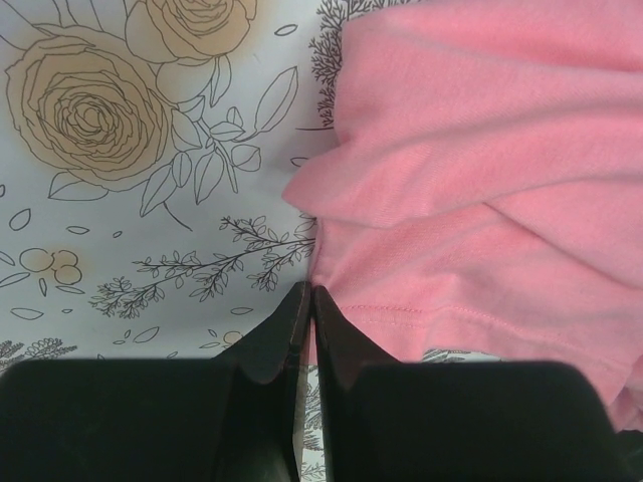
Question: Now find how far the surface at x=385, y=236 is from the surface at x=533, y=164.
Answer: 5.2 cm

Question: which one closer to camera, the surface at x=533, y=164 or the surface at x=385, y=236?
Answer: the surface at x=533, y=164

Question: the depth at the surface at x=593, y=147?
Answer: 11.8 cm

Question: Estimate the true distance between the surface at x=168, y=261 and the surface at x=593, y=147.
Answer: 13.8 cm

